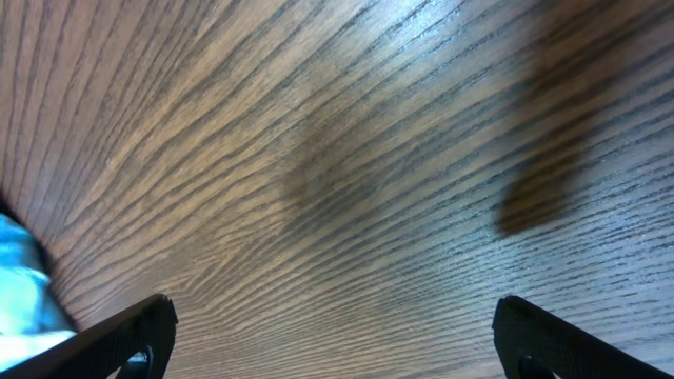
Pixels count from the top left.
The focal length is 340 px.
Prompt: closest to cam between point (124, 221) and point (251, 21)?
Response: Point (251, 21)

Prompt: Is the separation between point (54, 127) and the camera under 3 inches? Yes or no?
Response: No

Prompt: Report the depth value at point (242, 275). Round it.
Response: Around 7 inches

